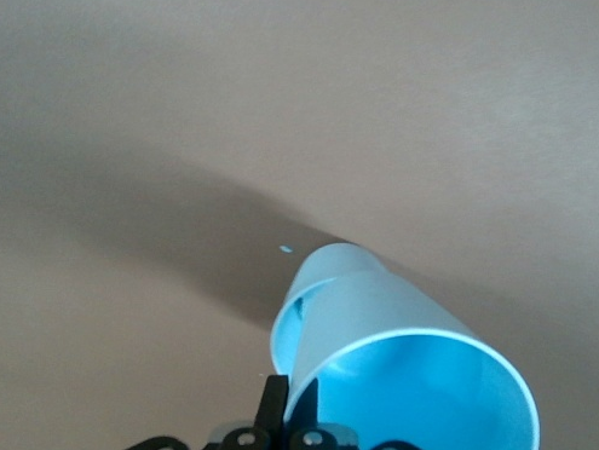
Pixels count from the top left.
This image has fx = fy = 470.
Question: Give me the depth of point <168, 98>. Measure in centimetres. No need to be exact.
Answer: approx. 28 cm

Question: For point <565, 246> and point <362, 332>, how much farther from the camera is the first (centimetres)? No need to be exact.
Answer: approx. 16 cm

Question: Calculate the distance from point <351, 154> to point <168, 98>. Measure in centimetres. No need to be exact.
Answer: approx. 11 cm

